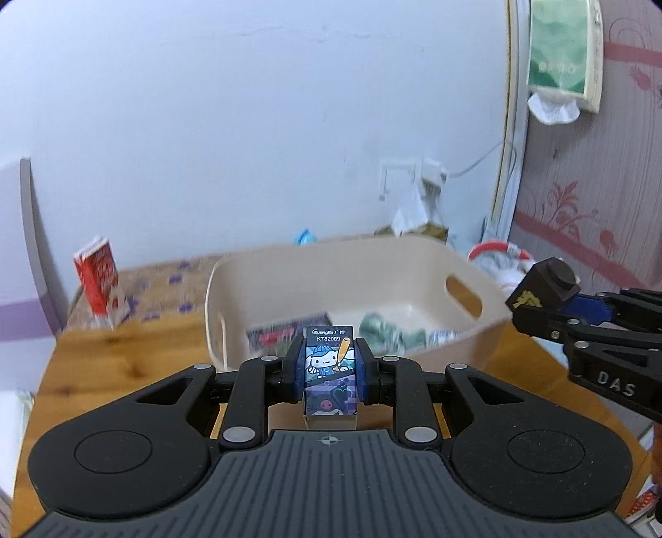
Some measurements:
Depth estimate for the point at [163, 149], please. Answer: 49.9 cm
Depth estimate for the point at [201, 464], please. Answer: 4.8 cm
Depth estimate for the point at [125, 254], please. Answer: 56.3 cm
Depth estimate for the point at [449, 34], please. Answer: 53.7 cm
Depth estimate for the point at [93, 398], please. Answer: 27.5 cm
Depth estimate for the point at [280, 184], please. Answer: 61.3 cm
